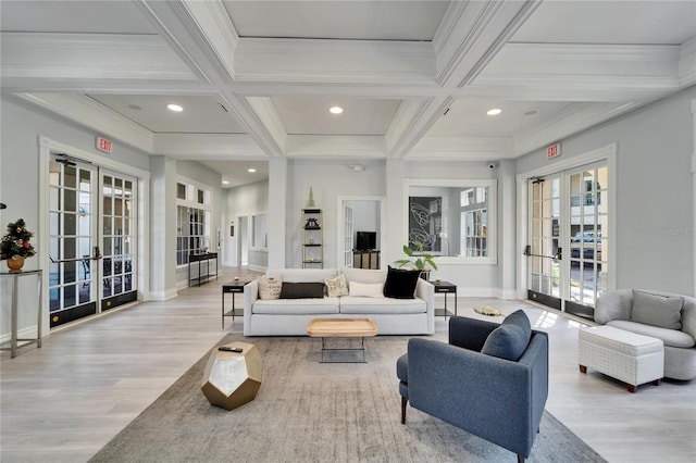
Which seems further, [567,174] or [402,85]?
[567,174]

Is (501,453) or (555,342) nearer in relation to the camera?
(501,453)

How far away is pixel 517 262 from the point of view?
6.23 metres

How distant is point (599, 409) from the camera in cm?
243

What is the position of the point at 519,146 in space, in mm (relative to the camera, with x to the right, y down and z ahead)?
(3177, -1583, 5914)

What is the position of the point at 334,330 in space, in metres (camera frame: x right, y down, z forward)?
(-0.14, 1.00, 3.20)

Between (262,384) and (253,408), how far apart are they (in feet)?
1.24

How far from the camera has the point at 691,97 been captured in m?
3.21

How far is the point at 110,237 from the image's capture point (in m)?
5.33

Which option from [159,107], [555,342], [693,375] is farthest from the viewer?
[159,107]

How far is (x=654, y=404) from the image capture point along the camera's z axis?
8.20ft

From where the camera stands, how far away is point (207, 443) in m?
2.00

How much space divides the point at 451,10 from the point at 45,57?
372cm

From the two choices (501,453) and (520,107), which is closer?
(501,453)

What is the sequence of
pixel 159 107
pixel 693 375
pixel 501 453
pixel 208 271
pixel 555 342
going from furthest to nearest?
pixel 208 271, pixel 159 107, pixel 555 342, pixel 693 375, pixel 501 453

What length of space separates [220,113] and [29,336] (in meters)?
3.71

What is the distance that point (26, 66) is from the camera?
9.86 feet

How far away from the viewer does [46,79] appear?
10.0 feet

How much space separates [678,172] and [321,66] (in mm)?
3844

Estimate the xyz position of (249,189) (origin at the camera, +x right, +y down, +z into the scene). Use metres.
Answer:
(-3.53, -1.50, 11.42)

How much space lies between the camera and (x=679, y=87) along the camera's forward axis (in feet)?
10.5

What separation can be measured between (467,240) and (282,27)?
5.35 meters

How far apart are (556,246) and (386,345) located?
3.70 metres
